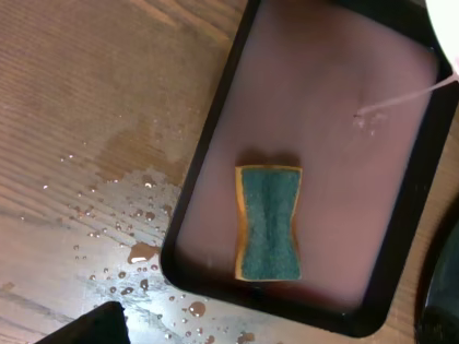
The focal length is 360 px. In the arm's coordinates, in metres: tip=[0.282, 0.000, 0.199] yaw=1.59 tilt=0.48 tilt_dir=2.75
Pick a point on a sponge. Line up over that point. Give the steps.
Sponge: pixel (268, 184)
Spot straight below the gripper: (220, 232)
Gap right in the picture ≈ 0.036 m
Gap up in the picture ≈ 0.040 m
Picture right, in the arm's axes = (cos(yaw), sin(yaw)) = (cos(1.59), sin(1.59)) = (-0.019, 1.000)
Picture up, in the arm's axes = (-sin(yaw), cos(yaw)) = (-1.000, -0.019)
Move = gap right × picture right + gap up × picture up = 0.036 × (-0.019, 1.000) + 0.040 × (-1.000, -0.019) = (-0.041, 0.035) m
Target = tip + move = (0.282, 0.000) + (-0.041, 0.035) = (0.241, 0.035) m
Length of the move = √((-0.041)² + 0.035²) = 0.054 m
Already lined up (within 0.02 m)? 0.054 ≥ 0.02, so no
